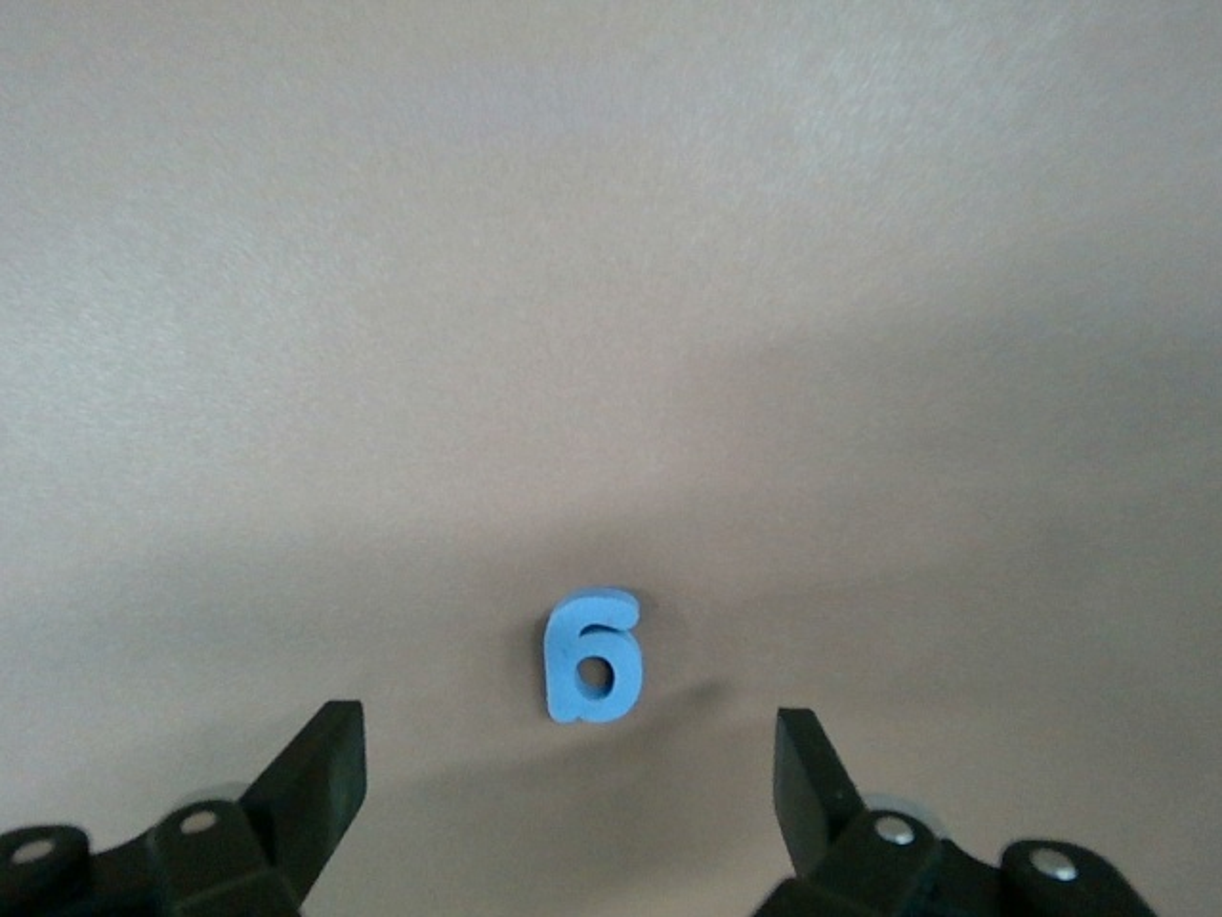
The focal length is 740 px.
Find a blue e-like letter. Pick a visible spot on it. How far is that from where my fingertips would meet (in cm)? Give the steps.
Where the fingertips would meet: at (570, 746), depth ≈ 16.4 cm
Blue e-like letter: at (592, 621), depth ≈ 17.6 cm
Forward = object depth - fingertip depth = 17.6 - 16.4 = 1.2 cm
Right of the fingertips ≈ 0.5 cm
Down from the fingertips ≈ -2.5 cm
Total distance = √(forward² + right² + down²) = √(1.2² + 0.5² + (-2.5)²) = 2.8 cm
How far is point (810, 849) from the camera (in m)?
0.123
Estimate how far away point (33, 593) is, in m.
0.185
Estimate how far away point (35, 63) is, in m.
0.163
